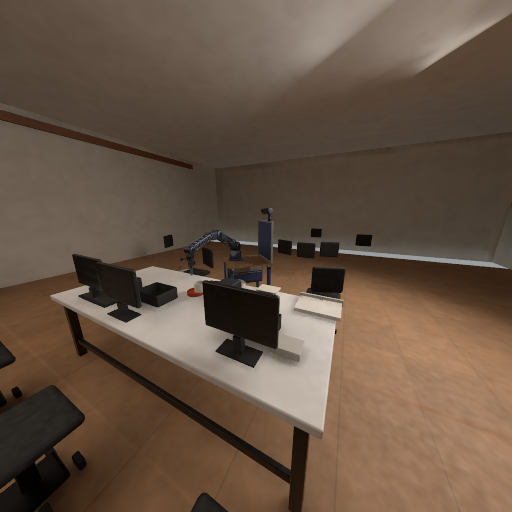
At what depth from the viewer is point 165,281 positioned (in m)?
2.166

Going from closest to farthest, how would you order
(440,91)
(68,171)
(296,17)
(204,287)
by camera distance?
(204,287) < (296,17) < (440,91) < (68,171)

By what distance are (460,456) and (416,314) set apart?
2016mm

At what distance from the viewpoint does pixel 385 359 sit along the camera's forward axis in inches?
77.02

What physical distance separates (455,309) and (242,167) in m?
8.442

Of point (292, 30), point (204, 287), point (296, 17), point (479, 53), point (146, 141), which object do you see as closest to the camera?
point (204, 287)

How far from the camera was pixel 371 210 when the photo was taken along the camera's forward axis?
21.791 feet

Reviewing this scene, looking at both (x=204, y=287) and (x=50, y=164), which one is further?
(x=50, y=164)

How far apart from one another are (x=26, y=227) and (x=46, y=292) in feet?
5.498

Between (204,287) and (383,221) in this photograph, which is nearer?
(204,287)

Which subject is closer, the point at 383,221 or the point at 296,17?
the point at 296,17

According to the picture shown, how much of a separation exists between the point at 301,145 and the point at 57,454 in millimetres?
7303

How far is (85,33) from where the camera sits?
7.051ft

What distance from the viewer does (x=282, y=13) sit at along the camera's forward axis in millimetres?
1934

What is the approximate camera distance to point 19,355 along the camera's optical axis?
2017mm

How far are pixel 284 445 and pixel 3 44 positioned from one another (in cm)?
532.5

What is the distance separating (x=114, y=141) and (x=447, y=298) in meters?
8.838

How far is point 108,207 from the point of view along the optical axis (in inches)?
208.28

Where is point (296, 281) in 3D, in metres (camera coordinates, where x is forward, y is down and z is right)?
(4.098, 0.577, 0.916)

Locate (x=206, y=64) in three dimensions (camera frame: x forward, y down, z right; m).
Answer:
(2.609, -2.758, -0.713)

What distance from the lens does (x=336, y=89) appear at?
3154 mm

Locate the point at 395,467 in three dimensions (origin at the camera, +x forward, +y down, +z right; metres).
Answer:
(1.136, 1.326, 0.875)

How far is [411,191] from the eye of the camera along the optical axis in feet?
19.799
